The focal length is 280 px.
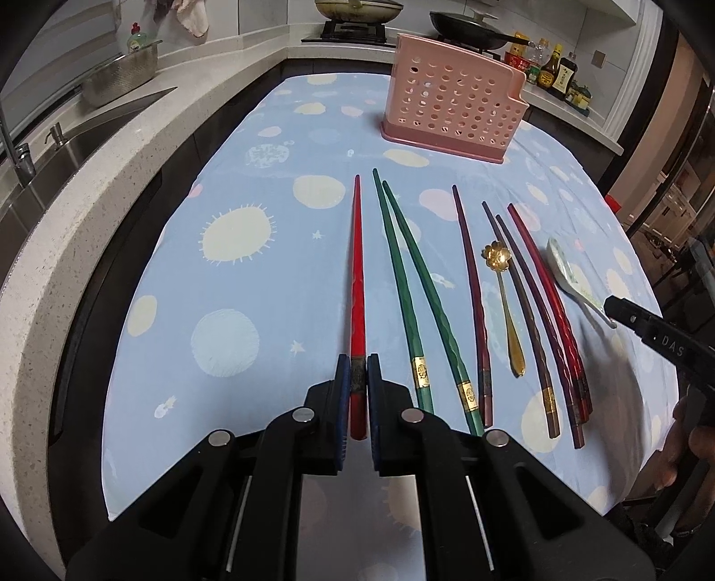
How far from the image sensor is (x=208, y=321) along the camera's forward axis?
0.550 ft

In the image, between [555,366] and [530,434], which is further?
[555,366]

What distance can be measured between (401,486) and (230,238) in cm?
21.7

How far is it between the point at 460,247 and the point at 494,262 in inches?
1.28

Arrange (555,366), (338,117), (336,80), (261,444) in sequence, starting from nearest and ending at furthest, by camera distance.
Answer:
1. (261,444)
2. (555,366)
3. (338,117)
4. (336,80)

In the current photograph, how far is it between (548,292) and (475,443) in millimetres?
208

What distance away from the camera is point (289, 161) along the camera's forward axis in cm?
26.8

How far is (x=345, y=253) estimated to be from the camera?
0.21 meters

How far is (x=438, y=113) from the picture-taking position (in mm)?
277

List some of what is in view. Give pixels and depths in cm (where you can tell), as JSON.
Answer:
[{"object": "sink", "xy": [71, 145]}, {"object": "red chopstick", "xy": [357, 286], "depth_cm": 18.7}, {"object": "pink perforated holder", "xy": [452, 111], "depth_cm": 27.4}, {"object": "gold flower-bowled spoon", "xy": [505, 304], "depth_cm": 20.0}]

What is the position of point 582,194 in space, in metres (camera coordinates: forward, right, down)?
(0.349, 0.403, -0.173)

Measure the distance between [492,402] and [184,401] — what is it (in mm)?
200

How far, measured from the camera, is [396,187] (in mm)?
261

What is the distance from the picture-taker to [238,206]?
0.742 ft

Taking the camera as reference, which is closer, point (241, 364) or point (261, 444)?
point (261, 444)

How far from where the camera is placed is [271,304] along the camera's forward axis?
18.0cm

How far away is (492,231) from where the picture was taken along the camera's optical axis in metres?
0.24

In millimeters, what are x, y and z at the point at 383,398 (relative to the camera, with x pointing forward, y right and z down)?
(88, 8, 37)
